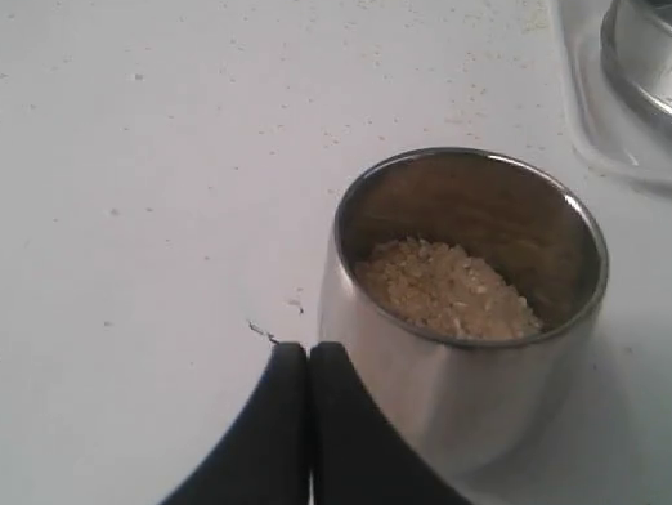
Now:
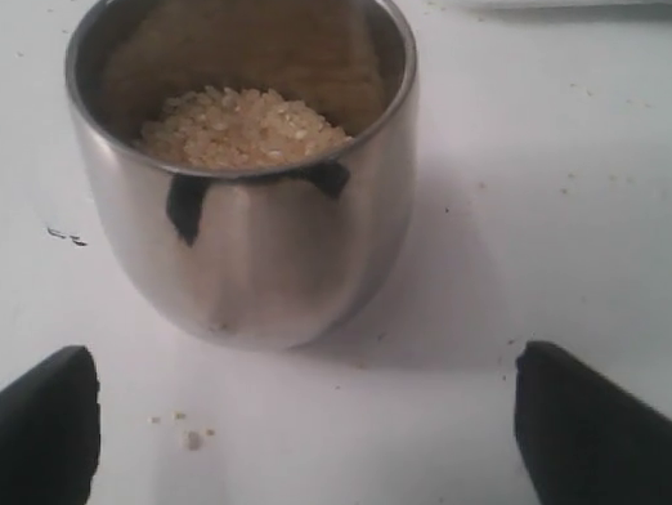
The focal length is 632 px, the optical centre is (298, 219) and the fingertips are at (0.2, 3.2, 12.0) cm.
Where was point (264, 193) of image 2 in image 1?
[462, 356]
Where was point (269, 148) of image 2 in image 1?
[455, 299]
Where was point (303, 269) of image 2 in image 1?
[477, 418]
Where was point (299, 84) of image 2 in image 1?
[480, 242]
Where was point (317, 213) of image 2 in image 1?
[501, 380]
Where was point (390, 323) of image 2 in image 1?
[534, 469]
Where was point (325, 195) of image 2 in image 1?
[512, 368]
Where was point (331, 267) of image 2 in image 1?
[499, 422]
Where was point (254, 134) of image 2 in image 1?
[443, 284]
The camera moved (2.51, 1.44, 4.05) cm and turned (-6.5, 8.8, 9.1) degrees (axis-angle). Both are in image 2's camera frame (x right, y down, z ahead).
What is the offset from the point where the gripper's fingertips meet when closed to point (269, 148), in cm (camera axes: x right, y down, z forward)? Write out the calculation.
Match in image 1: (455, 299)
Lens distortion: small
Corrected for the turn = (455, 299) rotated by (6.5, -8.8, -9.1) degrees = (359, 208)
Shift in x = 359 - 269 = 90 px
Pixels from centre = 359 - 298 = 61 px
Depth = (focal length * move right - pixels from centre * move ahead) / shift = (632 * 2.51 - 61 * 4.05) / 90 = (1586.32 - 247.05) / 90 = 1339.27 / 90 = 14.9 cm
Right of the camera = (x - centre x) * depth / focal length = (269 - 298) * 14.9 / 632 = -0.7 cm
Down from the camera = (y - centre y) * depth / focal length = (148 - 219) * 14.9 / 632 = -1.7 cm
Offset = (right, down, depth) - fingertips = (-0.7, -1.7, 14.9) - (0.2, 3.2, 12.0) = (-0.9, -4.9, 2.9) cm
Between the fingers? no
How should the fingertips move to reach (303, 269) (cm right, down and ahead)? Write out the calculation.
Match in image 1: (477, 418)
Lens distortion: small
Corrected for the turn = (477, 418) rotated by (6.5, -8.8, -9.1) degrees = (395, 315)
Shift in x = 395 - 303 = 92 px
Pixels from centre = 395 - 298 = 97 px
Depth = (focal length * move right - pixels from centre * move ahead) / shift = (632 * 2.51 - 97 * 4.05) / 92 = (1586.32 - 392.85) / 92 = 1193.47 / 92 = 13.0 cm
Right of the camera = (x - centre x) * depth / focal length = (303 - 298) * 13.0 / 632 = 0.1 cm
Down from the camera = (y - centre y) * depth / focal length = (269 - 219) * 13.0 / 632 = 1.0 cm
Offset = (right, down, depth) - fingertips = (0.1, 1.0, 13.0) - (0.2, 3.2, 12.0) = (-0.1, -2.2, 1.0) cm
Between the fingers? no
